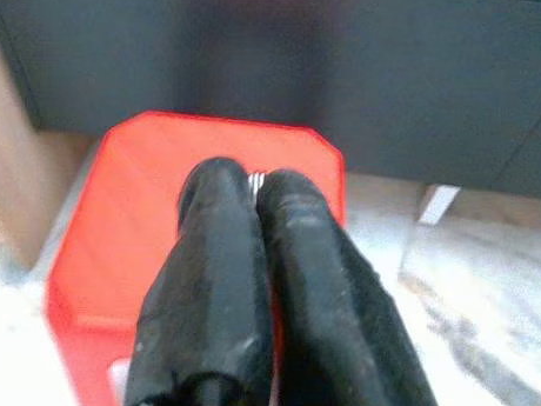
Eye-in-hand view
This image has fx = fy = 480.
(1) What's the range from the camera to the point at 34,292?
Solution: In this image, the depth of the point at 34,292 is roughly 851 millimetres.
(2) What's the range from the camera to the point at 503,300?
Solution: In this image, the depth of the point at 503,300 is roughly 969 millimetres.
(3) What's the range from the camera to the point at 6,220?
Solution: In this image, the depth of the point at 6,220 is roughly 762 millimetres.
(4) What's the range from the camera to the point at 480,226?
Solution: In this image, the depth of the point at 480,226 is roughly 1078 millimetres.
